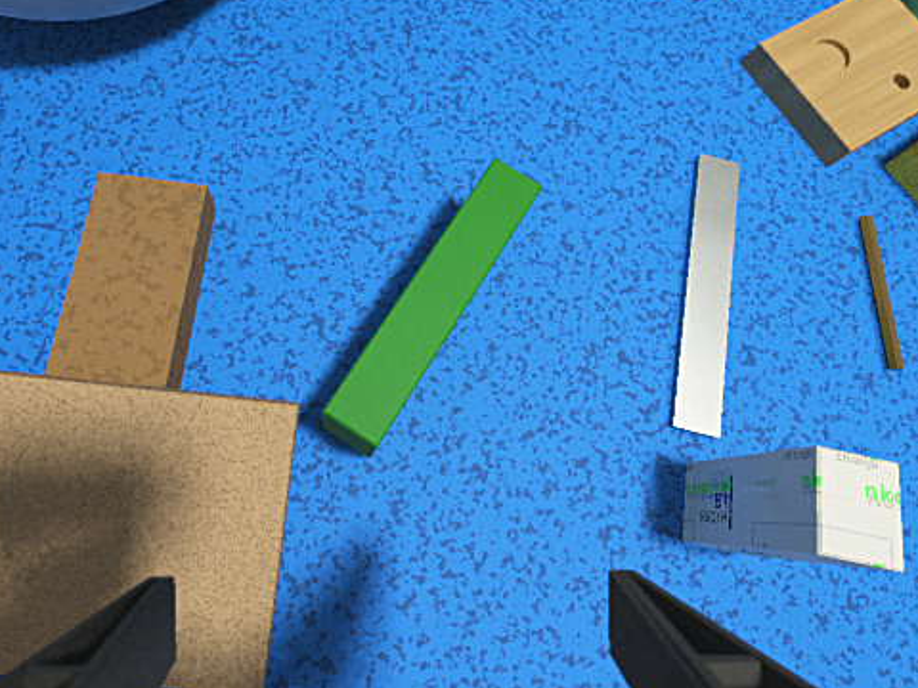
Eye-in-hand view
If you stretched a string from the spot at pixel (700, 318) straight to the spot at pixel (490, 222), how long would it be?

4 inches

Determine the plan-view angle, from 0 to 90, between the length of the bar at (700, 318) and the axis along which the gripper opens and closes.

76 deg

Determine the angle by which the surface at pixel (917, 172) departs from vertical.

0 deg

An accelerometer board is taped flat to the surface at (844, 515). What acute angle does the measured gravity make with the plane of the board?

90 deg

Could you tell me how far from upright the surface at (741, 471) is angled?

0 deg

